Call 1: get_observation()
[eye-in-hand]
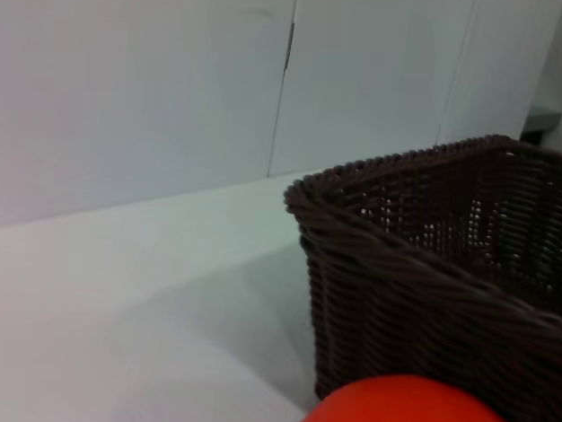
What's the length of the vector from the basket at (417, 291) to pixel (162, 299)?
~19 cm.
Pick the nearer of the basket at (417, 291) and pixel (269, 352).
The basket at (417, 291).
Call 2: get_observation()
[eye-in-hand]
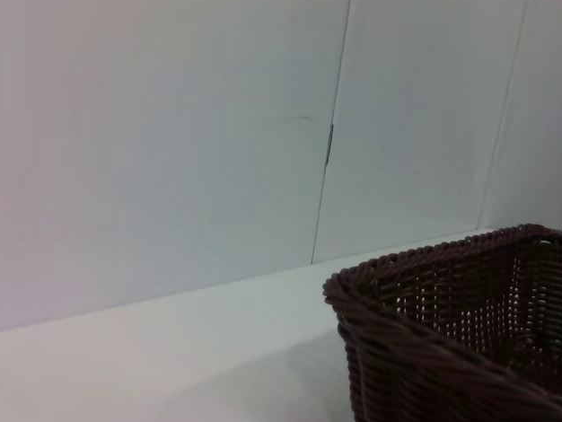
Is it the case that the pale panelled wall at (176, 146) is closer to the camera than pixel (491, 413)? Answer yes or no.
No.
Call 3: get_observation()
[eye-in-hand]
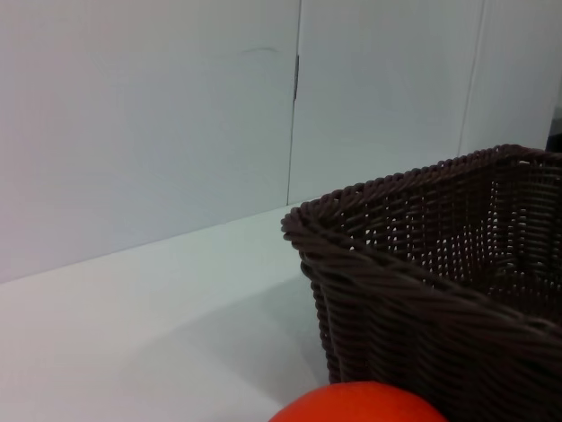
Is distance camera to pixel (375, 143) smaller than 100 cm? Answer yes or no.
Yes.
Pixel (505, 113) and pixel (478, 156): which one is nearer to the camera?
Pixel (478, 156).
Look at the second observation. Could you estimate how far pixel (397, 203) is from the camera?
~67 cm.
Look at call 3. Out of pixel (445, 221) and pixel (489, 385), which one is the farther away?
Pixel (445, 221).
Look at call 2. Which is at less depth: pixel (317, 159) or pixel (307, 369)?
Pixel (307, 369).
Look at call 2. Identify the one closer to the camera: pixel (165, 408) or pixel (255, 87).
Pixel (165, 408).
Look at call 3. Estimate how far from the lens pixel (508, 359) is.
~19 cm.
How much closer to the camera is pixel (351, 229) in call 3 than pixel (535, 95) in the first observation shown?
76 cm.
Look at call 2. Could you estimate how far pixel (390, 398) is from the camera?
~26 cm.
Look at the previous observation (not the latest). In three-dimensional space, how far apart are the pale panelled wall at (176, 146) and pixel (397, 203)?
~32 cm.
